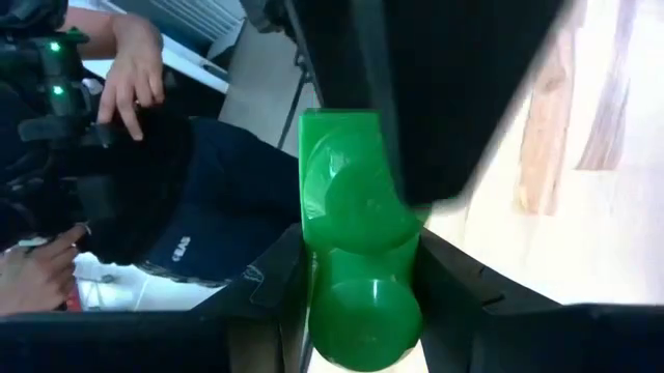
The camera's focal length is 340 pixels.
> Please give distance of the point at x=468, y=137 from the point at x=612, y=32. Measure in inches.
16.9 inches
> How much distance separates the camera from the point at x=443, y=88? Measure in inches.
1.8 inches
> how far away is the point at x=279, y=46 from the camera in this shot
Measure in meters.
3.288 meters
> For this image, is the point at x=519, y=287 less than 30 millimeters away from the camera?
no
